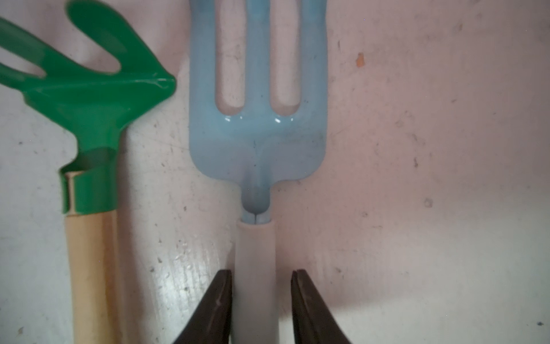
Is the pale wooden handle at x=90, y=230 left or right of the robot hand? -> left
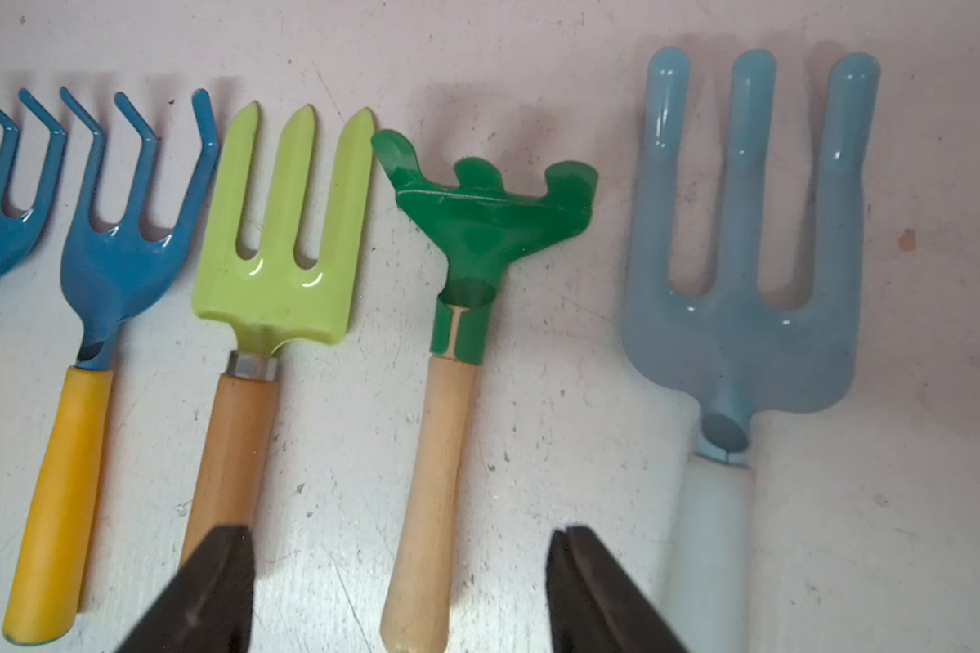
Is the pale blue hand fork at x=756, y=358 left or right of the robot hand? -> right
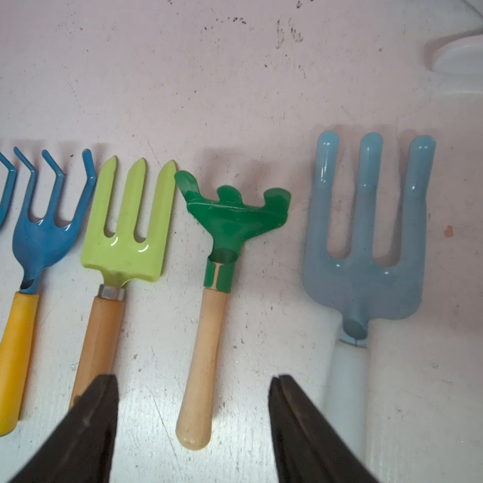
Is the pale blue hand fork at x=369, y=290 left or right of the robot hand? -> right
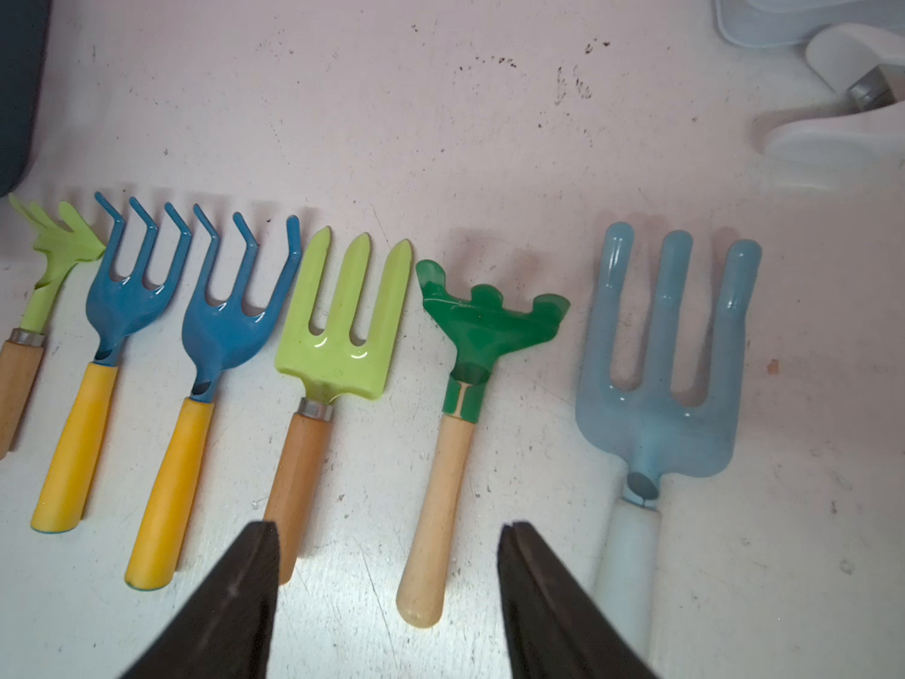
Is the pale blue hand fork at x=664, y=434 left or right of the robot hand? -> right
